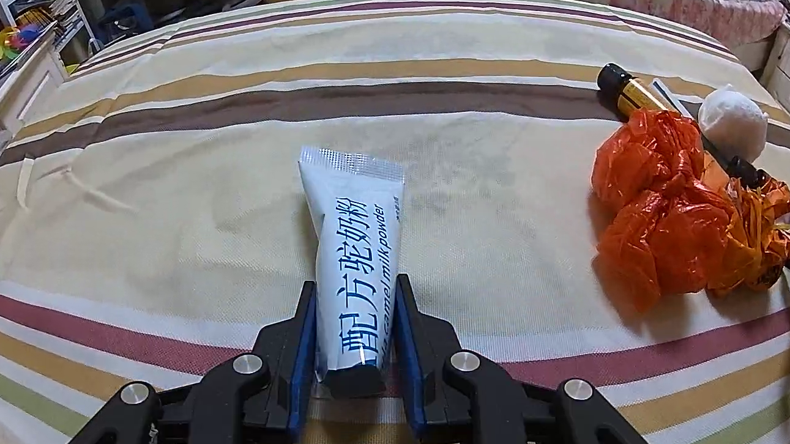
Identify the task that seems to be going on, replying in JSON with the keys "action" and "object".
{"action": "gripping", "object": "milk powder packet"}
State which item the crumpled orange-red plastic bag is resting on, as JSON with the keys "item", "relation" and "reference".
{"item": "crumpled orange-red plastic bag", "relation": "on", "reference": "striped cloth"}
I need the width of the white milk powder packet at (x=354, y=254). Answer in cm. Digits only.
2.4
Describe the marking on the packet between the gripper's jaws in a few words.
blue Chinese and English lettering
